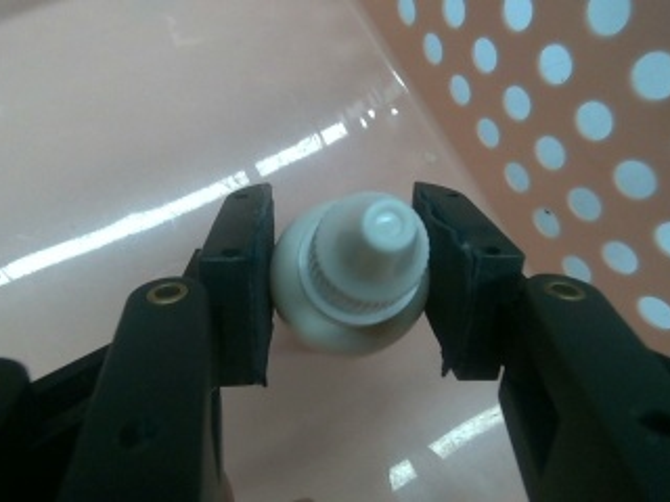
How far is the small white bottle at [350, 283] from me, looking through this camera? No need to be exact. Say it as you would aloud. eighty-four millimetres
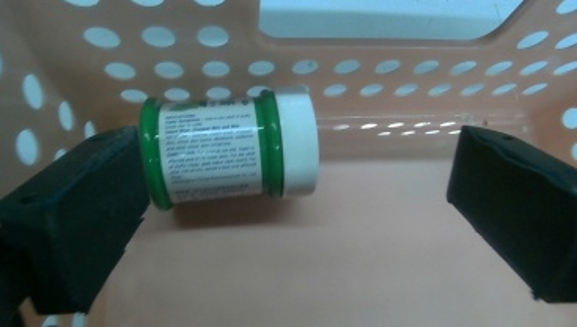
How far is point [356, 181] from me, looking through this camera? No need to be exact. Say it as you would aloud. one hundred forty-nine millimetres
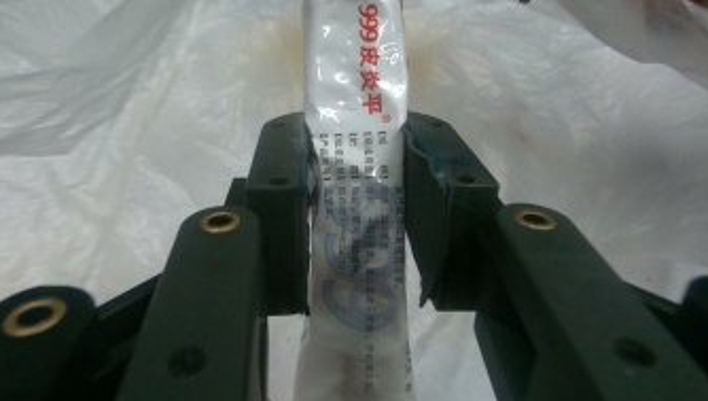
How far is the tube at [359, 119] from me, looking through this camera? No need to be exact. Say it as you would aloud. one hundred five millimetres
